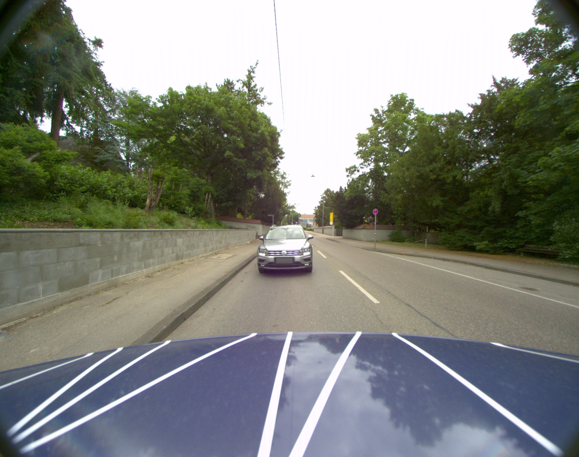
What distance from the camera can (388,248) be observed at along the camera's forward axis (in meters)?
17.1

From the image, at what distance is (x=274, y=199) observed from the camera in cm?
2663

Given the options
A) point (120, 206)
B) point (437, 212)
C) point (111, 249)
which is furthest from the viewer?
point (437, 212)

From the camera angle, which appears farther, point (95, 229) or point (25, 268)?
point (95, 229)

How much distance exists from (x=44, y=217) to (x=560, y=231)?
17861 mm

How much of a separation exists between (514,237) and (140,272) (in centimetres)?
1777

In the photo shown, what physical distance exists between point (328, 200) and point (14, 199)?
60.1m

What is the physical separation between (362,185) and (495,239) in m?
12.4

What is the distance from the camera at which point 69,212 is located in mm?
5830

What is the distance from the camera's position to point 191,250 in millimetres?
8031

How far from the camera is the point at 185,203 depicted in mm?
13605

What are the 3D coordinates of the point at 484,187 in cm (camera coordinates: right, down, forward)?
(1443, -325, 1515)

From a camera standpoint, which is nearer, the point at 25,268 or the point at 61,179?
the point at 25,268

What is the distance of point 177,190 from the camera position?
11.6 m

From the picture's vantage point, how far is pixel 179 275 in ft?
20.3

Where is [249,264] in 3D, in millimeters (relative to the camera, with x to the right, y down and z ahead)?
(-1778, 1461, 8860)

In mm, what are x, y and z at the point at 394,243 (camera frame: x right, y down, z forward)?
(10983, 1372, 21552)

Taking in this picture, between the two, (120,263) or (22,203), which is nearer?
(120,263)

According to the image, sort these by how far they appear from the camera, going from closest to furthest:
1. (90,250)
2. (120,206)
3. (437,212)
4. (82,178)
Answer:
1. (90,250)
2. (82,178)
3. (120,206)
4. (437,212)

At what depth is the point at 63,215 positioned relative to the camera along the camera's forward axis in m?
5.32

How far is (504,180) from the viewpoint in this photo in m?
9.68

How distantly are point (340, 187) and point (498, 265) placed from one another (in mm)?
20824

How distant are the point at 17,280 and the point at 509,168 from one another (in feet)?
55.9
